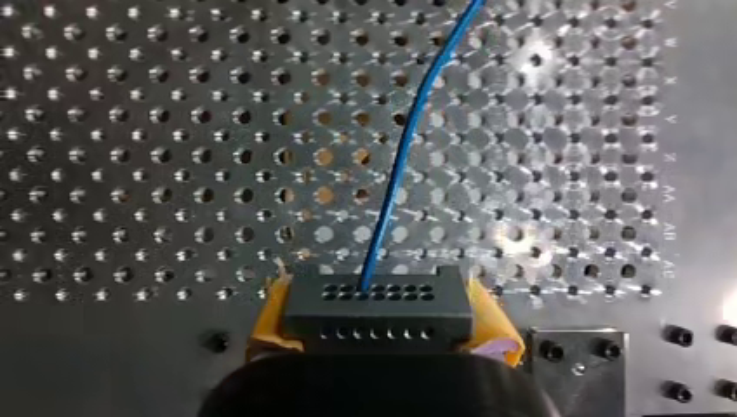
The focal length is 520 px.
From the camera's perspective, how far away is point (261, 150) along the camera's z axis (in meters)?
0.27

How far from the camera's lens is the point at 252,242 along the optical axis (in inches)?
10.50

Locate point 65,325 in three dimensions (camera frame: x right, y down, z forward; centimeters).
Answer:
(-15.3, 5.1, 26.3)

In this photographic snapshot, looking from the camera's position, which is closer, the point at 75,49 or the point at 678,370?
the point at 75,49

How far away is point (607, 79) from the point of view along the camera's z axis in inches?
10.79

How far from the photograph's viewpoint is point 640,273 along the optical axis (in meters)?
0.28

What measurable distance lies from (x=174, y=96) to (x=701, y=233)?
0.28 metres

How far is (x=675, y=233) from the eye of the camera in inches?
10.98

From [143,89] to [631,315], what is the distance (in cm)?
27.8

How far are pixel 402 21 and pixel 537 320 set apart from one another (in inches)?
6.70

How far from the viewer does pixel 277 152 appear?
0.873 ft

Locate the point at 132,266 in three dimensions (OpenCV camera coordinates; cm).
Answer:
(-11.9, 2.2, 26.4)

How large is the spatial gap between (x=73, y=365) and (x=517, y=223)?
237mm

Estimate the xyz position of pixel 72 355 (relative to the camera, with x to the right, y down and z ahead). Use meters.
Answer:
(-0.150, 0.066, 0.264)

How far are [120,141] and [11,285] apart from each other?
0.296 ft

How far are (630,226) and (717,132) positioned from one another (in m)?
0.07

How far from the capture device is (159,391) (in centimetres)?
26.7

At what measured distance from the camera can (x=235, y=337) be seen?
0.879ft

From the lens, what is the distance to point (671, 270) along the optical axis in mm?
280

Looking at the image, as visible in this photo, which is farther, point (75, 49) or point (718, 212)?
point (718, 212)
